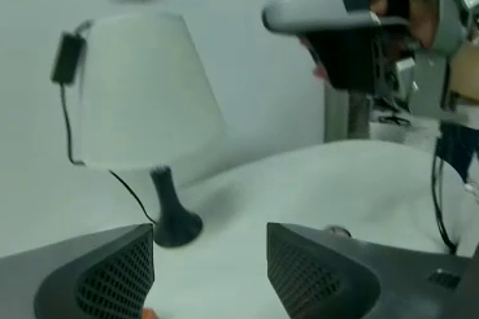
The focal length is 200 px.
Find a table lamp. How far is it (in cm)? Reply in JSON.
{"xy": [151, 110], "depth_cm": 21.1}
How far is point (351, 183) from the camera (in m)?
0.400
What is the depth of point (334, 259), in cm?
5.0
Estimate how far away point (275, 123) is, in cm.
72.7
